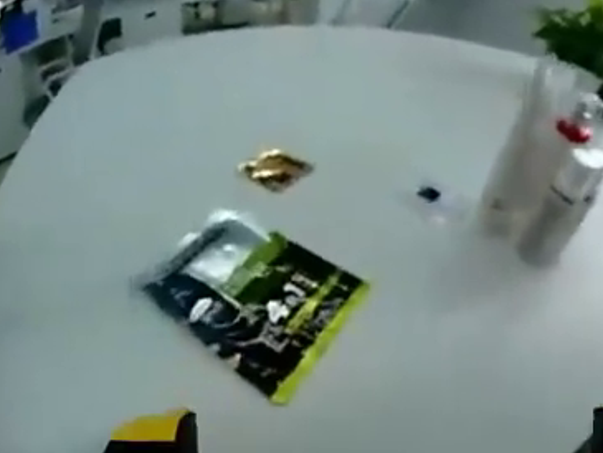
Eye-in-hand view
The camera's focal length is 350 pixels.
[INFO] viewer distance to point (134, 91): 59 cm
[INFO] viewer distance to point (238, 245): 30 cm
[INFO] viewer distance to point (308, 30): 96 cm
[INFO] viewer distance to point (517, 47): 213 cm
